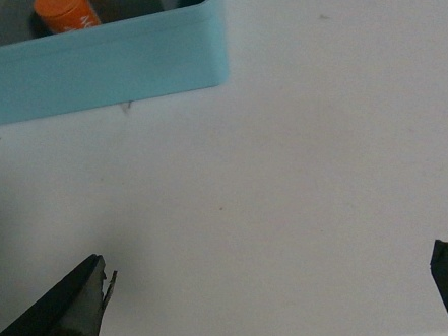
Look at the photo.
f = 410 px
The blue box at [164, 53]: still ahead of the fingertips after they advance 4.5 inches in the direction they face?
yes
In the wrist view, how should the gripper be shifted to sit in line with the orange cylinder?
left 6.0 inches / up 0.6 inches
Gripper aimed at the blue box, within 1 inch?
no
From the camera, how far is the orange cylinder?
around 14.4 inches
